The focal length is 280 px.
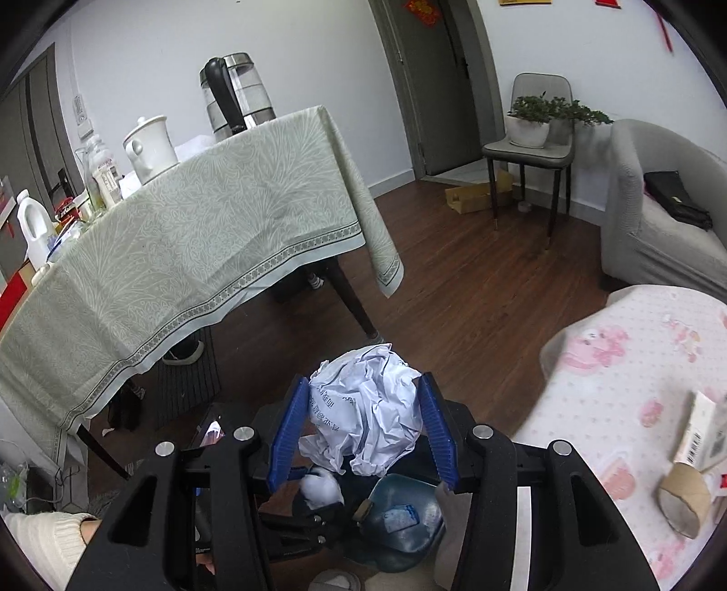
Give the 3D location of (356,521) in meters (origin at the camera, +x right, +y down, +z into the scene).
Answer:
(-0.013, 0.489, 0.497)

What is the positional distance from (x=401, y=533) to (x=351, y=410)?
0.59 m

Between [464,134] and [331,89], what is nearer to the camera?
[331,89]

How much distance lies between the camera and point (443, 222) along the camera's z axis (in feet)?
4.82

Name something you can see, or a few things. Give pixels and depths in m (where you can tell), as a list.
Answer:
- cardboard tape roll (679, 498)
- kettle (236, 91): 0.398 m
- green-clothed table (204, 245): 0.403 m
- small box (700, 428)
- clear plastic bottle (395, 516)
- white lidded mug (148, 148): 0.305 m

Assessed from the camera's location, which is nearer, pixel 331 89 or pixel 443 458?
pixel 443 458

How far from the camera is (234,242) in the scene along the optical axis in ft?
1.42

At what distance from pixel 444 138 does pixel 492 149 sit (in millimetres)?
1279

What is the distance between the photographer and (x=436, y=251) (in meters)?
1.26

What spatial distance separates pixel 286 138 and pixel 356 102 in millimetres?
1651

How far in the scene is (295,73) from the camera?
1255 mm

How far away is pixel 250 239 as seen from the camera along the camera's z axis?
0.45 meters

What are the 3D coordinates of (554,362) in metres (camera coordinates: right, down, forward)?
(0.162, 0.047, 0.192)

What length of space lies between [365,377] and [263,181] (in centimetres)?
42.3

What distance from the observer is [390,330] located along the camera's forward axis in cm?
96.1

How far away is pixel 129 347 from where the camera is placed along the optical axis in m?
0.39

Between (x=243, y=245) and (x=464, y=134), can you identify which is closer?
(x=243, y=245)

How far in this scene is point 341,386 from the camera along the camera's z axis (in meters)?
0.11
